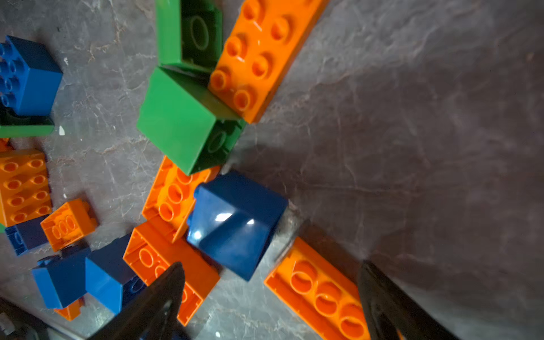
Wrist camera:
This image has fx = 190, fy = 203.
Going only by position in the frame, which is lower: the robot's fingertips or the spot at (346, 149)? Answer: the robot's fingertips
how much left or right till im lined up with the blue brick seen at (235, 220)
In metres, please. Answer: 0.014 m left
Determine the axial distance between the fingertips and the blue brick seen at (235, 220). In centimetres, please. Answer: approx. 0.6 cm
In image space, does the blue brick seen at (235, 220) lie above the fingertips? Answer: yes
